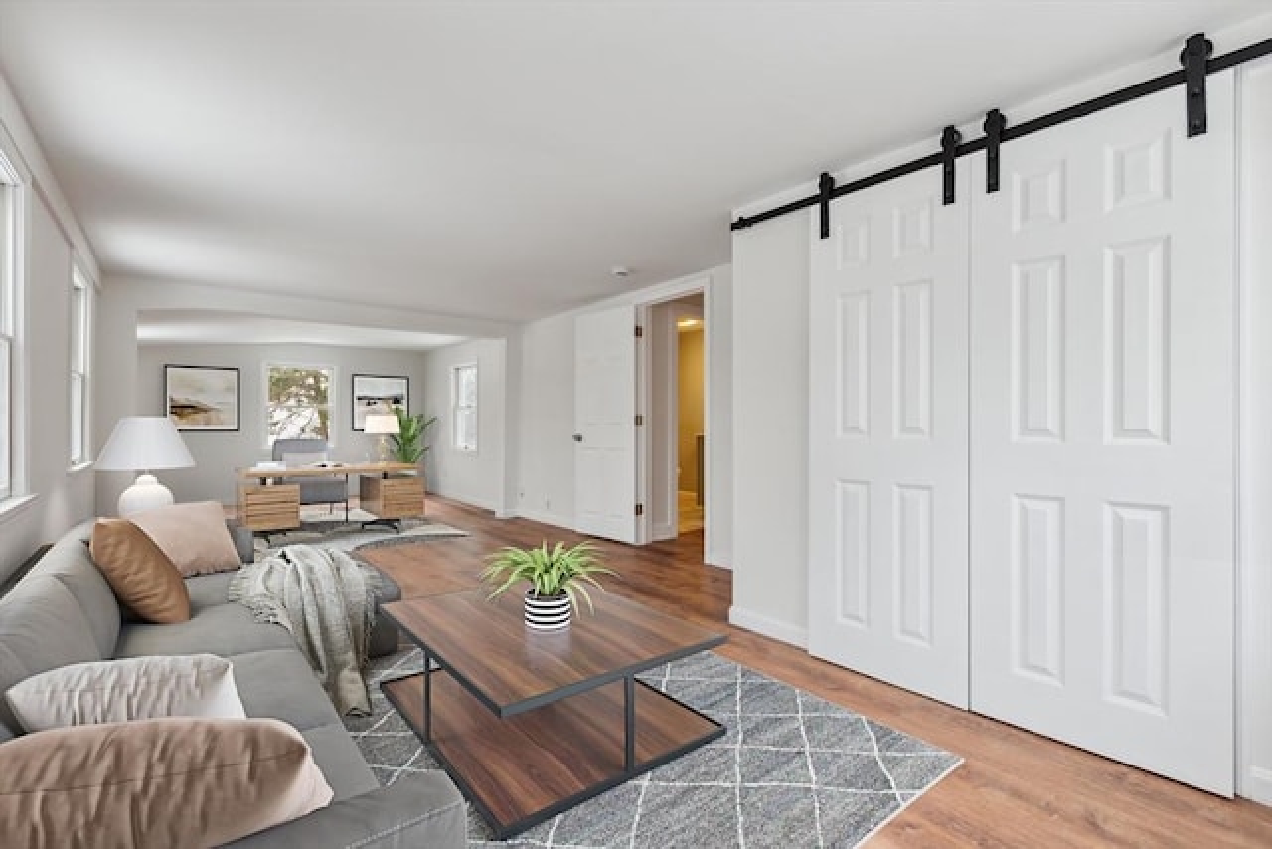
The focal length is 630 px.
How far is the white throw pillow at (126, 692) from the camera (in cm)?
103.4
